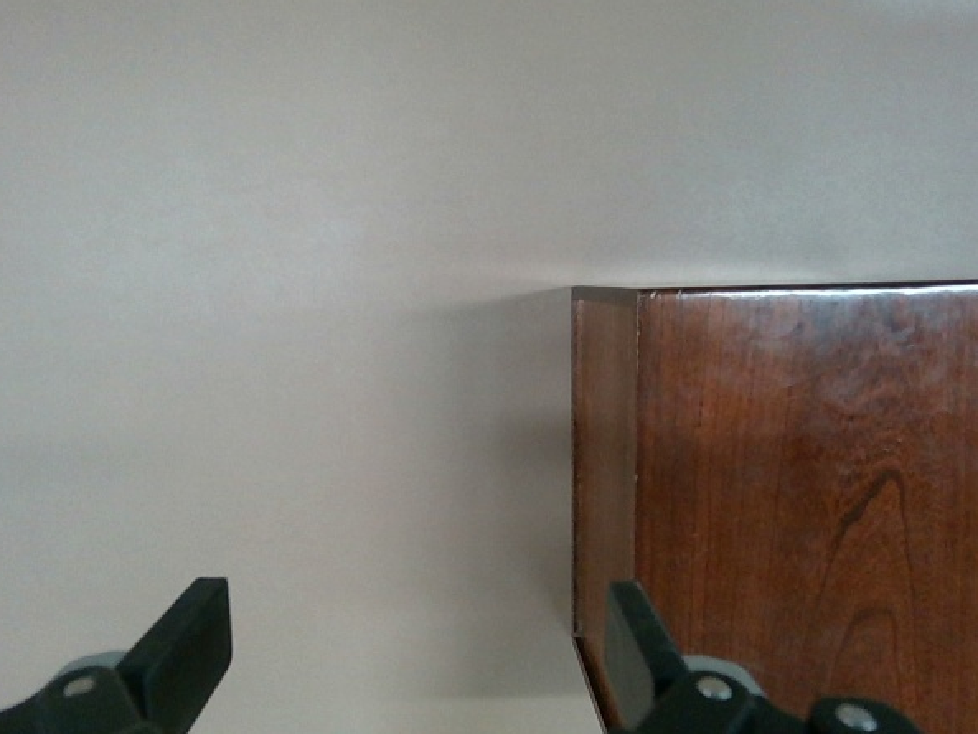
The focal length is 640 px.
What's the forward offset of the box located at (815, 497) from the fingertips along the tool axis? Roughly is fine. about 9 inches
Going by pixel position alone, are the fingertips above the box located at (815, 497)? no
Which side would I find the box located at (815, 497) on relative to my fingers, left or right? right
